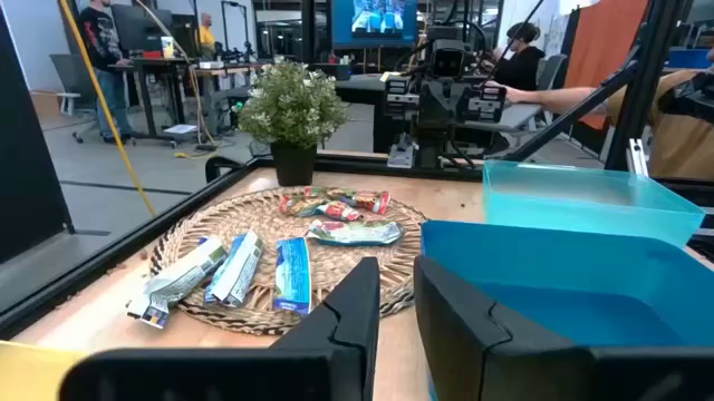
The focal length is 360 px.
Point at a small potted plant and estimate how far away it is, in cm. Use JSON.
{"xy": [293, 111], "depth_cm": 58.8}
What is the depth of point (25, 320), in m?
0.324
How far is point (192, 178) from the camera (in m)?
3.130
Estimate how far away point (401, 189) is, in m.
0.684
